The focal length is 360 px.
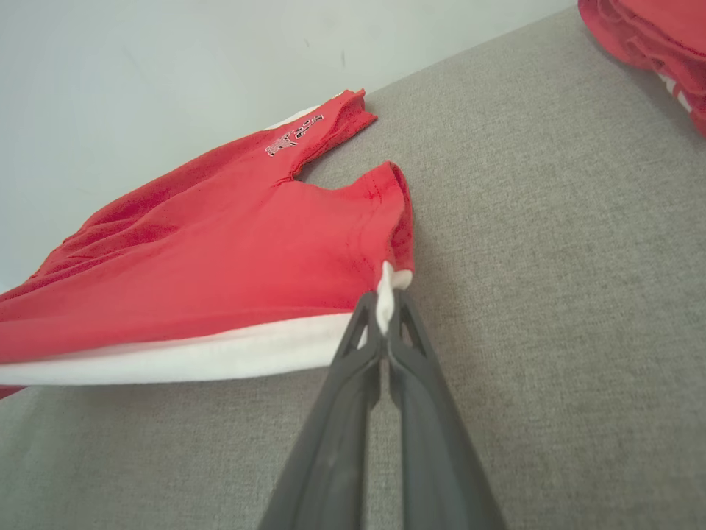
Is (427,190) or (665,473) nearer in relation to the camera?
(665,473)

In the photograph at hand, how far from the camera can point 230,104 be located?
0.574 m

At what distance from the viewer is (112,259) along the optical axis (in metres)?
0.287

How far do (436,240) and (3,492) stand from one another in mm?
347

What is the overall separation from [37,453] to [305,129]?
1.027 ft

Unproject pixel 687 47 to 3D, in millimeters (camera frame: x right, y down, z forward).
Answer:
(139, -92, 136)

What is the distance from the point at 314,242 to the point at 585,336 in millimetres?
138

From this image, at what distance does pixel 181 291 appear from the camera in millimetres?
230

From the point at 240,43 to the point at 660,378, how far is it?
578mm

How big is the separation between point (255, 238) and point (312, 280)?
7.0 cm

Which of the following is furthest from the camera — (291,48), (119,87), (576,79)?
(119,87)

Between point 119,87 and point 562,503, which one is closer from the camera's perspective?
point 562,503

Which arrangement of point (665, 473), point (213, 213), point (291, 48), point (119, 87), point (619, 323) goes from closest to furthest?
point (665, 473), point (619, 323), point (213, 213), point (291, 48), point (119, 87)

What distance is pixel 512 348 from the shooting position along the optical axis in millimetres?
134

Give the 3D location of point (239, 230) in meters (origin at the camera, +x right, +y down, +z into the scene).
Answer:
(-0.076, -0.023, 0.260)

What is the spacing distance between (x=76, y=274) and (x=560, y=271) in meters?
0.320

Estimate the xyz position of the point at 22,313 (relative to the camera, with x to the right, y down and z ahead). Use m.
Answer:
(-0.224, 0.033, 0.264)

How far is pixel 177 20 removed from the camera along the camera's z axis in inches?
19.86

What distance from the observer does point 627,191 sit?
5.82 inches

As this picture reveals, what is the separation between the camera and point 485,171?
0.650 feet

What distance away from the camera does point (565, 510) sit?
0.098 m

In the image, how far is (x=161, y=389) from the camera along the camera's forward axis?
22.5cm

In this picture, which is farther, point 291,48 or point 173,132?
point 173,132
